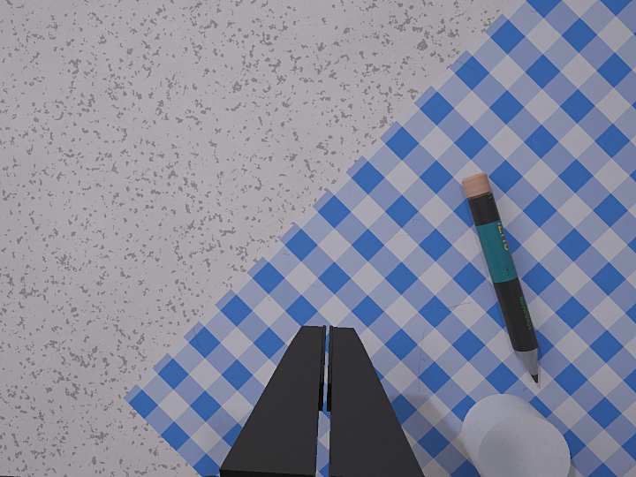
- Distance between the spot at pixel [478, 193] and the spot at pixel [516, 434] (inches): 3.6
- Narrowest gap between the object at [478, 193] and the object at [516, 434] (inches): 0.4
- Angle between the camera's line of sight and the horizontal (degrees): 87
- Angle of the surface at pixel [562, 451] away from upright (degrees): 90
